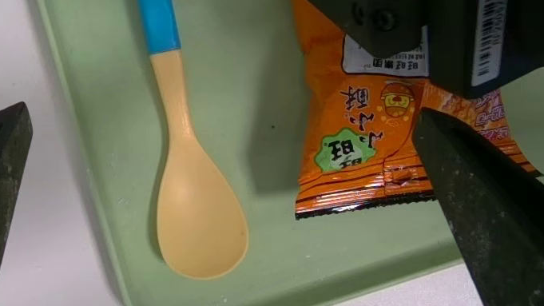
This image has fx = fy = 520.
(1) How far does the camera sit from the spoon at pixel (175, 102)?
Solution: 22.8 cm
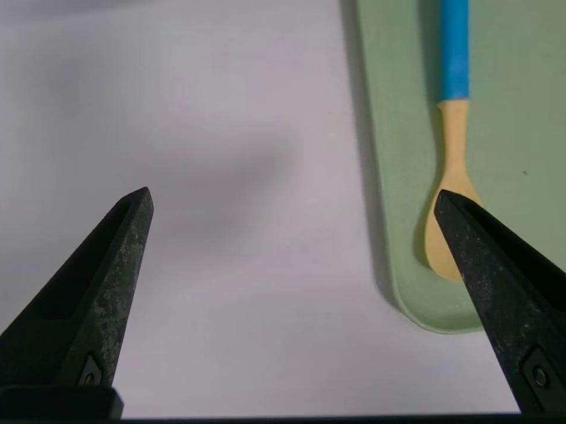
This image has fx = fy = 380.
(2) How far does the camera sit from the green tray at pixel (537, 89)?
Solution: 22.6 cm
